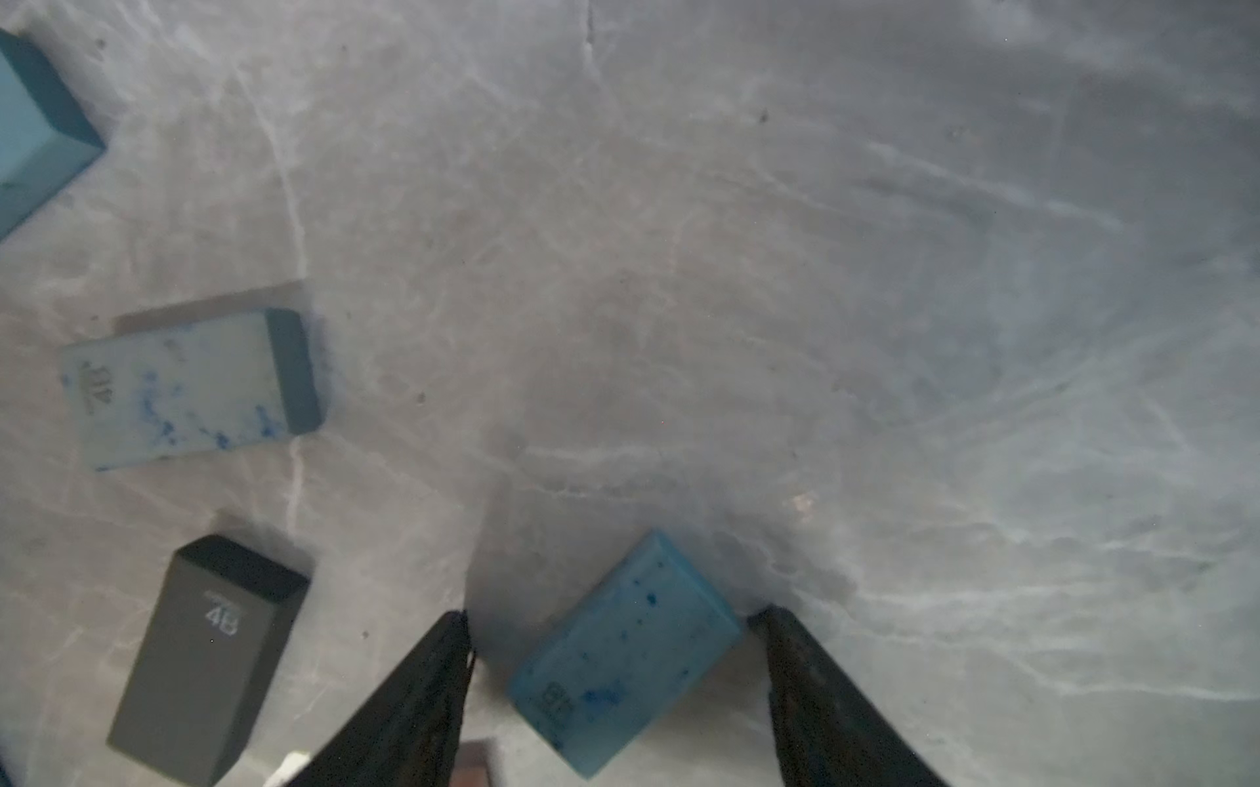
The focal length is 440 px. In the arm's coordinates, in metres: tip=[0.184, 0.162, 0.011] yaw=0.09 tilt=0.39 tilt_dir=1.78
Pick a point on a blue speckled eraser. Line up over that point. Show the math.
Blue speckled eraser: at (627, 653)
Spot straight below the gripper: (618, 636)
Offset right in the image ≈ 0.001 m
Offset up in the image ≈ 0.000 m
Image right, in the arm's axes = (cos(yaw), sin(yaw)) = (cos(0.09), sin(0.09)) = (0.996, 0.090)
Image up, in the arm's axes = (-sin(yaw), cos(yaw)) = (-0.090, 0.996)
Move = offset right × image right + offset up × image up = 0.001 × (0.996, 0.090) + 0.000 × (-0.090, 0.996) = (0.001, 0.000) m
New position = tip + move = (0.184, 0.162) + (0.001, 0.000) = (0.185, 0.162) m
Length of the move = √(0.001² + 0.000²) = 0.001 m
Lined up before the move (within 0.02 m)? 0.001 < 0.02, so yes
